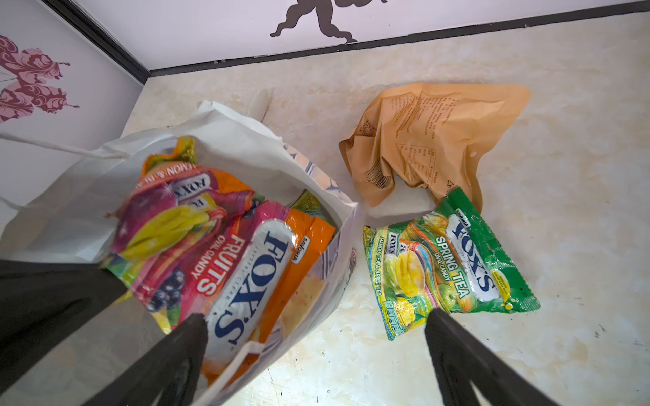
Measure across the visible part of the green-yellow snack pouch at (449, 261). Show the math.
True size ≈ 14.7 cm
Opposite edges: (373, 284), (501, 247)
Size in the image = √((501 − 373)² + (284 − 247)²) = 133 px
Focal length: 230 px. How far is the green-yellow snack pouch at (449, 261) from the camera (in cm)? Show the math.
Depth = focal length × true size ÷ size in the image = 230 × 14.7 ÷ 133 = 25.4 cm
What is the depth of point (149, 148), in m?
0.16
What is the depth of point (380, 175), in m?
0.31
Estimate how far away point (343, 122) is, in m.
0.42
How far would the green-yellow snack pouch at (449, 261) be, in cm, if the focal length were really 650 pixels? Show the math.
Depth = focal length × true size ÷ size in the image = 650 × 14.7 ÷ 133 = 71.8 cm
